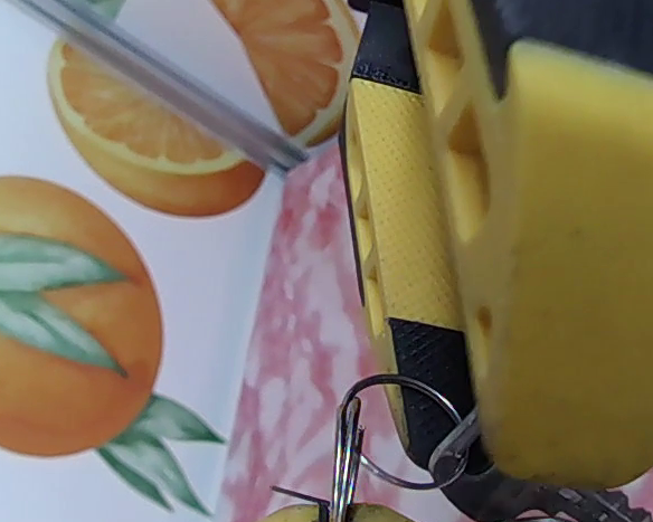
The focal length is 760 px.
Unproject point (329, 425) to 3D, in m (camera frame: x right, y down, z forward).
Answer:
(0.002, 0.139, 0.628)

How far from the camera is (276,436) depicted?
67.8 cm

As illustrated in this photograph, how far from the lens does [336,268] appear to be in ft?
2.40

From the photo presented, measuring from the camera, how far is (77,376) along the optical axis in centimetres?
67.5

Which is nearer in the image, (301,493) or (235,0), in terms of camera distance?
(301,493)

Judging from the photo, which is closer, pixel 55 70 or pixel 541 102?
pixel 541 102

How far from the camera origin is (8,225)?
2.192 feet

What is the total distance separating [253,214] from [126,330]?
22.6 centimetres

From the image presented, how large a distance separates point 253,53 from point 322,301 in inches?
11.10

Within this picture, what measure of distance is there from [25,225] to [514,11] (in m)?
0.70

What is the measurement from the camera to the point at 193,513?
0.71 m

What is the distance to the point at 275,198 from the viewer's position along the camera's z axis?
0.91 m

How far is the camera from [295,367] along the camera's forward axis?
703 mm

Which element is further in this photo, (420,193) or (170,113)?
(170,113)

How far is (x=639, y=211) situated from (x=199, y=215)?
79.7 centimetres

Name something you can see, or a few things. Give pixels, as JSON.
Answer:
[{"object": "small silvery wire ring", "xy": [346, 448]}]

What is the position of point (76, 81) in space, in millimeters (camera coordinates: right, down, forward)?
(-269, -187, 763)

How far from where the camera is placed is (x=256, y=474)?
2.212ft
